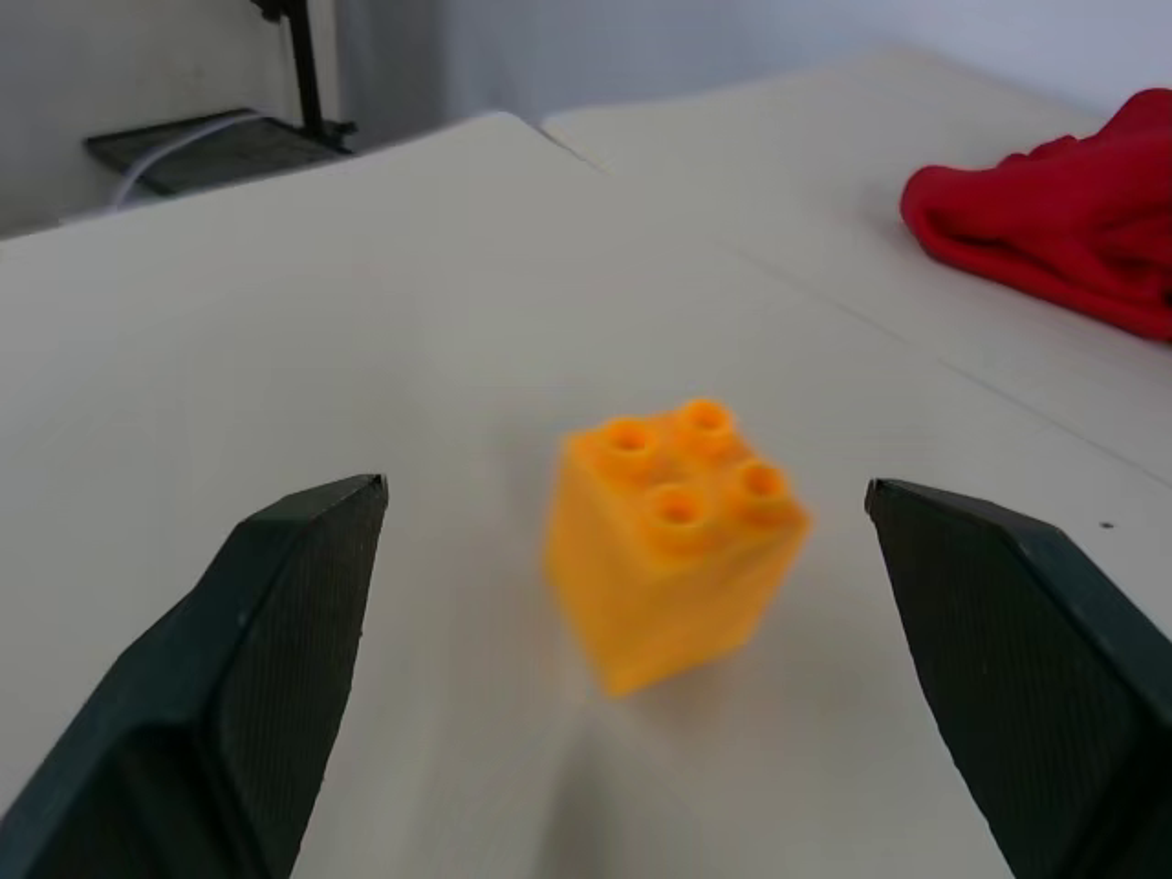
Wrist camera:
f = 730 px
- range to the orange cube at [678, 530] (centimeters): 11.9
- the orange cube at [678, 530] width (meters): 0.049
